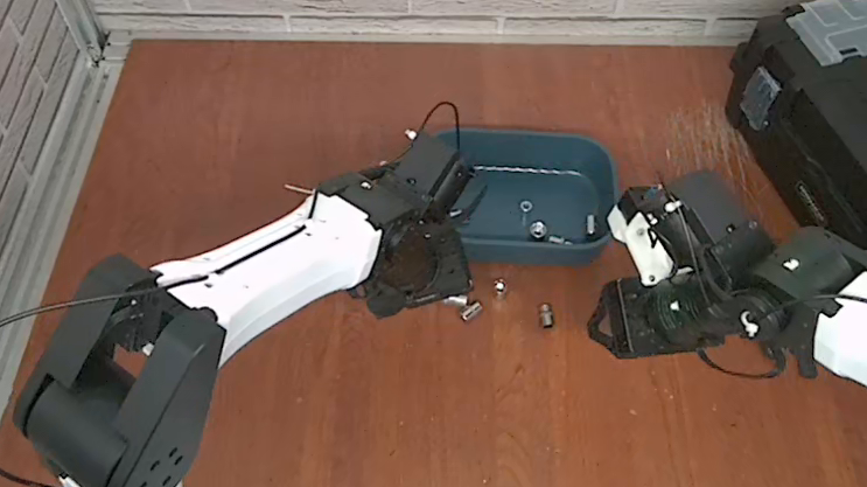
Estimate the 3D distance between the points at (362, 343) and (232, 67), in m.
0.467
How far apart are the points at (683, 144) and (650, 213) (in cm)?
48.8
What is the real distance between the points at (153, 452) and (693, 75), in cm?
93.4
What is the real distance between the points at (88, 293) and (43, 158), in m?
0.743
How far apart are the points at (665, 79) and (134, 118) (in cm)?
73.8
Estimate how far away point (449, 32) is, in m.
1.260
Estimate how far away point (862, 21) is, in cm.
100.7
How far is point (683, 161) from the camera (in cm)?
110.5
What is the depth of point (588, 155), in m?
1.028
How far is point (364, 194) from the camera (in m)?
0.670
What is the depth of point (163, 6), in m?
1.233
